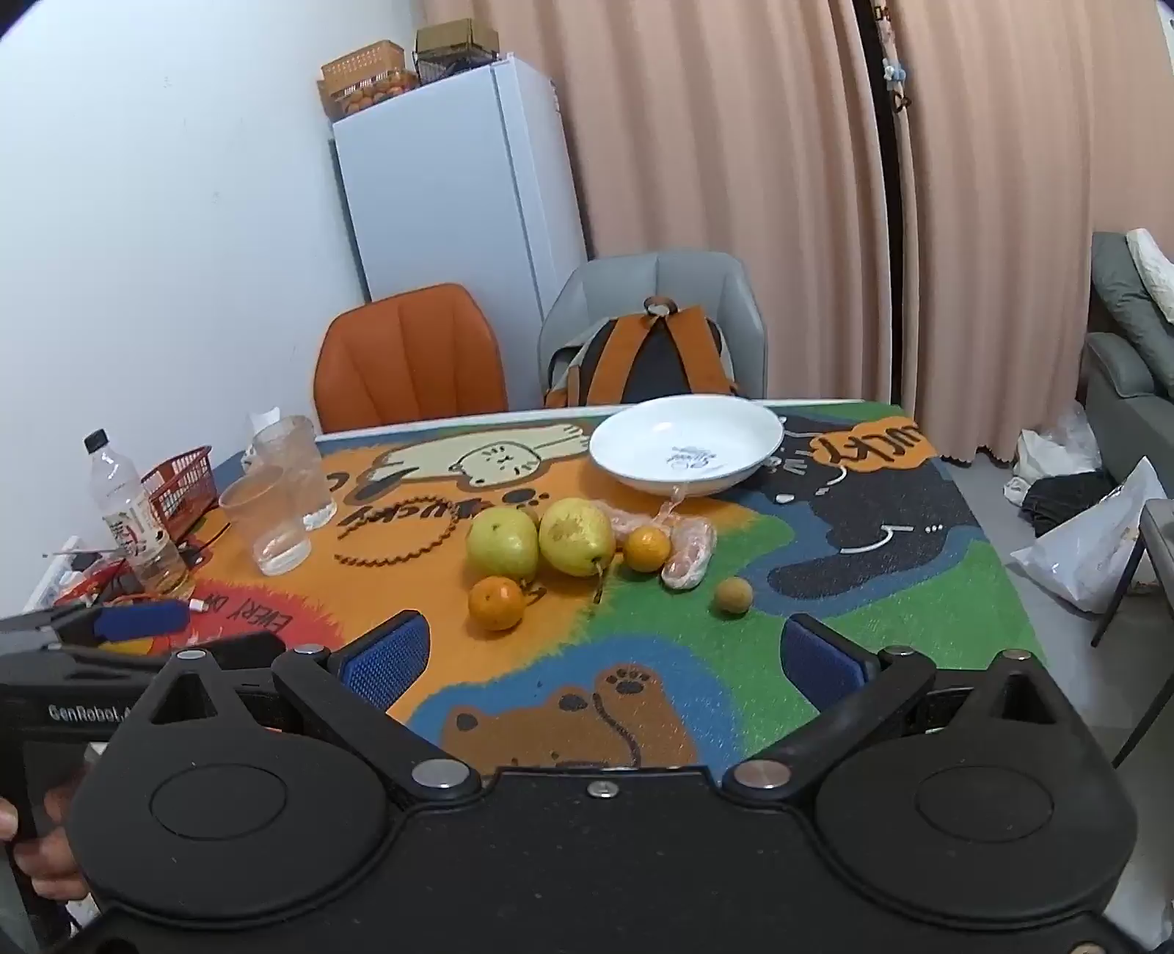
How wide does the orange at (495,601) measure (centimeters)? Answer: 4.3
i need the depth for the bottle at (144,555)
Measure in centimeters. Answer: 45.2
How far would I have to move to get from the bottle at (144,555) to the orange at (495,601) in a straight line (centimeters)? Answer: 43.9
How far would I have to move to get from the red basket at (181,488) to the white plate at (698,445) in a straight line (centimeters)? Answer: 76.0
